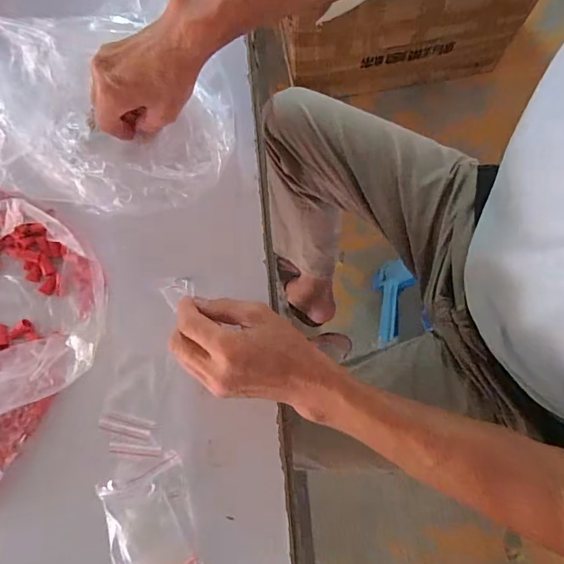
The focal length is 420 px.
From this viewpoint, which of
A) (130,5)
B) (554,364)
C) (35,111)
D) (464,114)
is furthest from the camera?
(464,114)

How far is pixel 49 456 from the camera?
1.338ft

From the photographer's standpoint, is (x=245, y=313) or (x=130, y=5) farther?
(x=130, y=5)

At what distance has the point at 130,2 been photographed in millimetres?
481

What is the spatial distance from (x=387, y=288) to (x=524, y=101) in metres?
0.863

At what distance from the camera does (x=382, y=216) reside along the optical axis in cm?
60.8

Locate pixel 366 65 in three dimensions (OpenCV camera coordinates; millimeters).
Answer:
(241, -615, 1166)

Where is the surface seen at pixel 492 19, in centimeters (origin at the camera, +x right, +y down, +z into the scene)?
(55.6, -69.5, 107.0)

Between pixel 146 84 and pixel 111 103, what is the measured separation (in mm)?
41

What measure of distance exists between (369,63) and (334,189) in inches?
28.24

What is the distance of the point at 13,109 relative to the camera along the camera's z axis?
1.347 ft

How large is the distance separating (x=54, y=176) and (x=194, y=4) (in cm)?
19.4

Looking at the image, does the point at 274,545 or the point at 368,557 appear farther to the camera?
the point at 368,557

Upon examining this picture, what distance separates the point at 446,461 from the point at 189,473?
224 millimetres

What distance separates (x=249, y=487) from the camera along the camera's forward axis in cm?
38.7

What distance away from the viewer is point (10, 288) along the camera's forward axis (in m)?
0.443

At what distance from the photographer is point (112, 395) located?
41.1cm

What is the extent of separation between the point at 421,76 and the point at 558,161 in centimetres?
110.9

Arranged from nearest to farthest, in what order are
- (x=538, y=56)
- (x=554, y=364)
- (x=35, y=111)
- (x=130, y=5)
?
(x=554, y=364) < (x=35, y=111) < (x=130, y=5) < (x=538, y=56)

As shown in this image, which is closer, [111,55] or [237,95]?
[111,55]

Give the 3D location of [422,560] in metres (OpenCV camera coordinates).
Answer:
(0.388, 0.760, 1.169)

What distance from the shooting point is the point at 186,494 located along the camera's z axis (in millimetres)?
390

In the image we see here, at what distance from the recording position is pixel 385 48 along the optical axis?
3.686ft
